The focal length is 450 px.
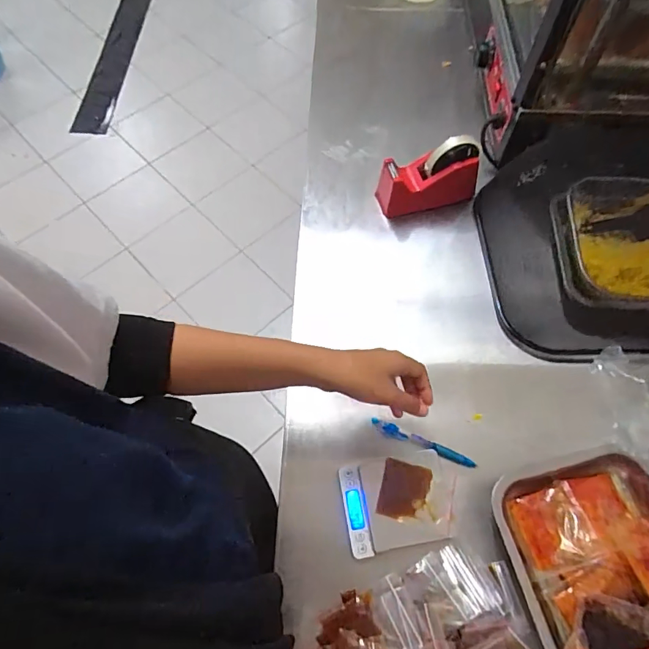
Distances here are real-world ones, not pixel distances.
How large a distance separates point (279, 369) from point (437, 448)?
25.3 centimetres

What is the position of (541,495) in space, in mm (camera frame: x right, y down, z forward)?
(256, 201, 516)

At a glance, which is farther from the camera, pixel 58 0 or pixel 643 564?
pixel 58 0

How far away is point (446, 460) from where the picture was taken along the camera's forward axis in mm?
557

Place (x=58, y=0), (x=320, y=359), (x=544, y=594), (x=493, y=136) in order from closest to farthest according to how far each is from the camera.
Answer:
1. (x=320, y=359)
2. (x=544, y=594)
3. (x=493, y=136)
4. (x=58, y=0)

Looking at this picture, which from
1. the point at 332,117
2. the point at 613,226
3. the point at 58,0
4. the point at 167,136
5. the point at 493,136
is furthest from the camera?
the point at 58,0

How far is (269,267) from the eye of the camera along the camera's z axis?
167.2cm

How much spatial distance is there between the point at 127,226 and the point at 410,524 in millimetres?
1614

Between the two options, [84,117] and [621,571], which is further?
[84,117]

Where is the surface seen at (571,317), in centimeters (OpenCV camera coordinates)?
(37.2, -1.0, 66.2)

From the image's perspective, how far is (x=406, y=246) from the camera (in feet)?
2.226

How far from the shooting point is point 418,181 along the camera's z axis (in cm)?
70.1

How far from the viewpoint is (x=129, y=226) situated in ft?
5.712

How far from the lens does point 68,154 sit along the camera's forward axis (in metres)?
1.862

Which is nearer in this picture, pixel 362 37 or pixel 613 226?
pixel 613 226

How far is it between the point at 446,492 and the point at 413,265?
1.050ft

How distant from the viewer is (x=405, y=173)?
725 mm

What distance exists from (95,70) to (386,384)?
2287 millimetres

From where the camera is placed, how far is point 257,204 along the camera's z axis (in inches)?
66.32

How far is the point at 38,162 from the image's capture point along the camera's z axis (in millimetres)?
1817

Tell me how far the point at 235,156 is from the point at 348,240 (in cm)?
123.3

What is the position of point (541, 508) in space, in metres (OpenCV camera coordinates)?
(0.253, 0.214, 0.511)

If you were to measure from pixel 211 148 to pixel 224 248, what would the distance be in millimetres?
435
